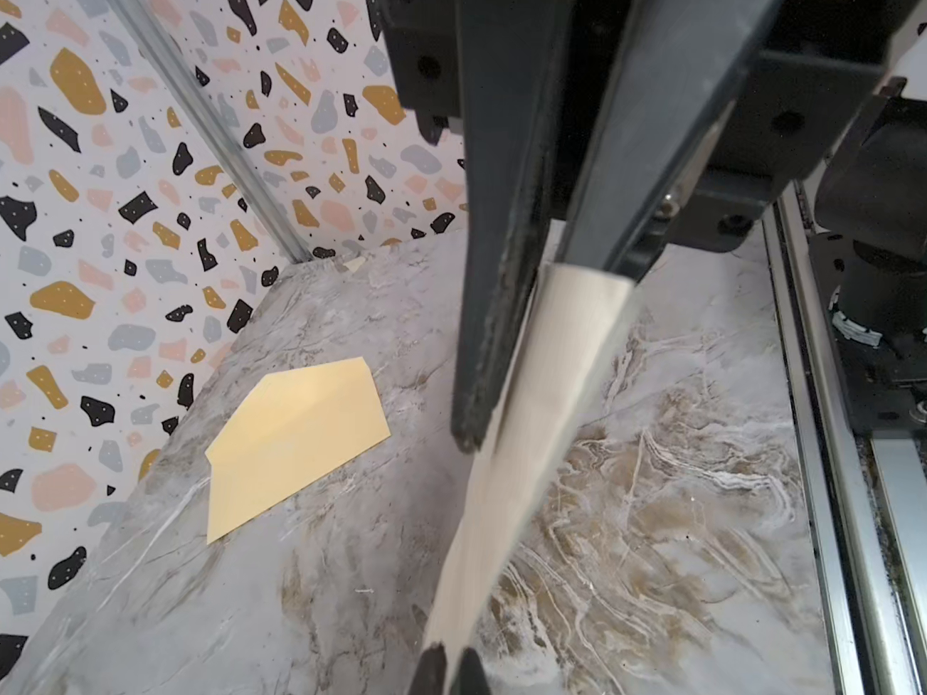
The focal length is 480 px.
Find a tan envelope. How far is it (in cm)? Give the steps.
Position in the image: (289, 439)
Endpoints: (211, 476), (373, 379)
Size in pixels = sqrt((373 - 211)^2 + (476 - 379)^2) = 189 px
True size ≈ 21.7 cm
Distance from the camera = focal length * true size / size in pixels = 480 * 21.7 / 189 = 55.1 cm
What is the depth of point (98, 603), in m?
0.504
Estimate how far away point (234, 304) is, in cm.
77.5
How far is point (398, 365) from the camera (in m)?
0.551
